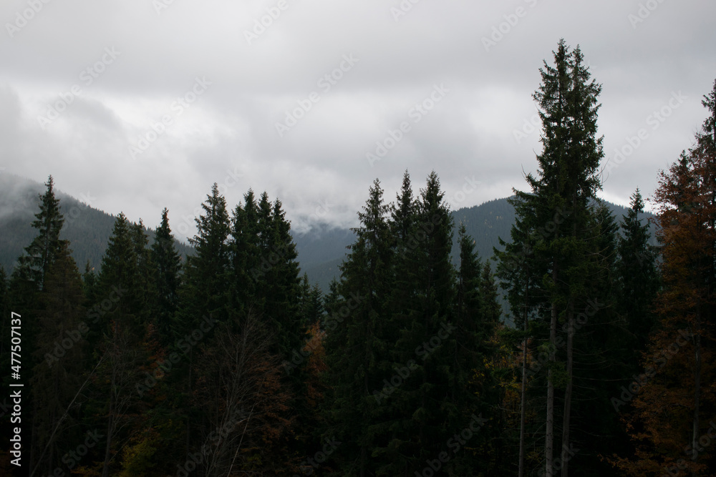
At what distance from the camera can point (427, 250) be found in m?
23.6

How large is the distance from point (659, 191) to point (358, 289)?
50.2 feet

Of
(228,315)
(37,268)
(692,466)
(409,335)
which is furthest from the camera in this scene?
(37,268)

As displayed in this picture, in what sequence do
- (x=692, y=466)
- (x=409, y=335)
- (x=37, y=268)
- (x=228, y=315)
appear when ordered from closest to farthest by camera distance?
1. (x=692, y=466)
2. (x=409, y=335)
3. (x=228, y=315)
4. (x=37, y=268)

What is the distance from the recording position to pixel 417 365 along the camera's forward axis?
2234 cm

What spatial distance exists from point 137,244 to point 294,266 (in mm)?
18650

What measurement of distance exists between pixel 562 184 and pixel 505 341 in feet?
21.2

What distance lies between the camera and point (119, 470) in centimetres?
2997

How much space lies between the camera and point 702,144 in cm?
1698

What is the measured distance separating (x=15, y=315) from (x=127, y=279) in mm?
10170

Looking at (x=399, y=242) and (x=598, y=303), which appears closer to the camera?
(x=598, y=303)

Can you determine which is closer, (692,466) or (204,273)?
(692,466)

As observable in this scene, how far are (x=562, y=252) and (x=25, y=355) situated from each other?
135 ft

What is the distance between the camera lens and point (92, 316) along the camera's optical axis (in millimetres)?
33781

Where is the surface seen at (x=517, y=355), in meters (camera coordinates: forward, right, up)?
(21.84, 8.16, -6.01)

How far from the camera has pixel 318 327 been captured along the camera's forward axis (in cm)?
4638

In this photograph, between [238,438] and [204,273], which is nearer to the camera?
[238,438]

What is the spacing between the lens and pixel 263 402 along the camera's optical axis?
23.7 m

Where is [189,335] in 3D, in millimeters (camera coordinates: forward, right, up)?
(28703, -11347, -6553)

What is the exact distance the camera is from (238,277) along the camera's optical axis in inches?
1121

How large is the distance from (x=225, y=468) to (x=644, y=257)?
26.5 meters

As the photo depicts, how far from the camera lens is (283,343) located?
2892 cm

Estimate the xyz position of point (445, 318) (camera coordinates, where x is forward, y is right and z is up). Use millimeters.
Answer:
(22969, 4723, -4318)
